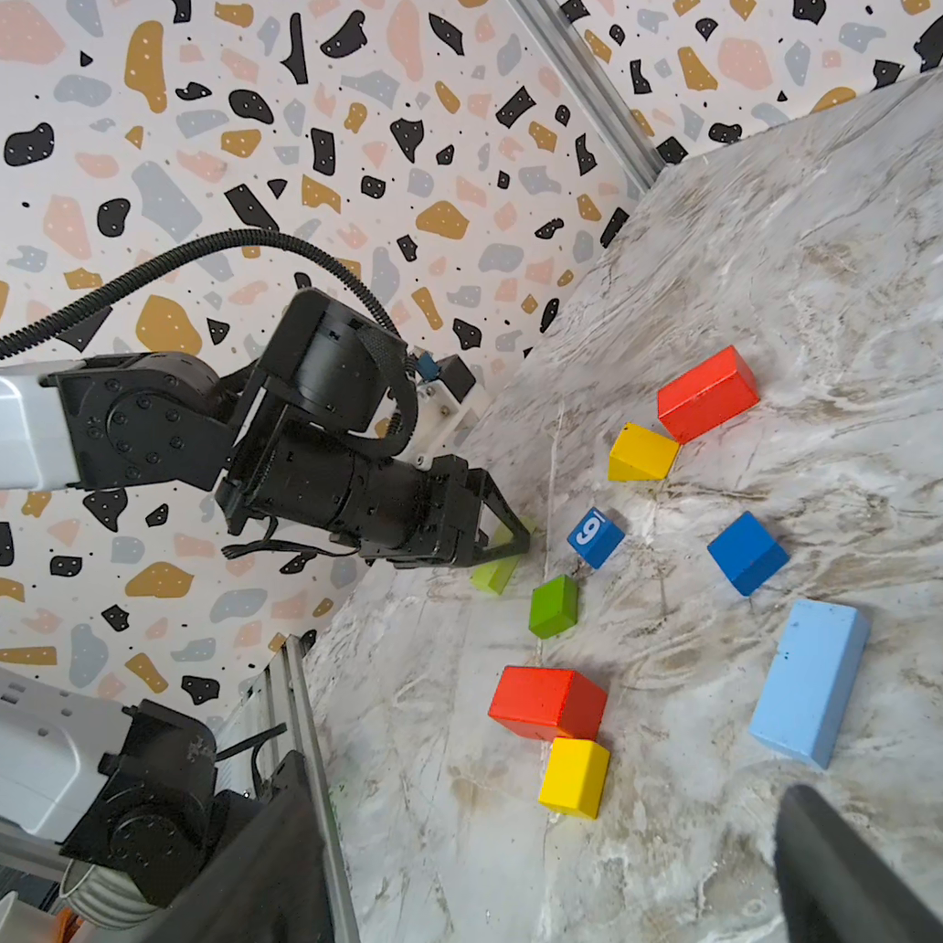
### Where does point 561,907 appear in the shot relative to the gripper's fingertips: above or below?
Below.

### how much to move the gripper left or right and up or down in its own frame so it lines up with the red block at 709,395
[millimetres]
Right: 109 mm; down: 52 mm.

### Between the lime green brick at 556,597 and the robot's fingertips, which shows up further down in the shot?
The robot's fingertips.

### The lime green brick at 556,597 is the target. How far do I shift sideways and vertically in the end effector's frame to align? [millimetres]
Right: 10 mm; down: 163 mm.

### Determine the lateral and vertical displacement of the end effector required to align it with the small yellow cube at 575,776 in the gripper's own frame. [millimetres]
Right: 17 mm; down: 178 mm.

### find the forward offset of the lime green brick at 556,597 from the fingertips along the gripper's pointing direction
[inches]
Around 10.2 in.

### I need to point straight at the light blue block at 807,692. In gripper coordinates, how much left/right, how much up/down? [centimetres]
Right: 10.8 cm; down: 10.0 cm.

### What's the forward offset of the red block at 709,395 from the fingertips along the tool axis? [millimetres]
Around 312 mm.

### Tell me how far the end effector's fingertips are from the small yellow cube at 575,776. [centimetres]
Around 23.1 cm.

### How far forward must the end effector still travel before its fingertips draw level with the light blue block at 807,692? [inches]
Around 4.8 in.

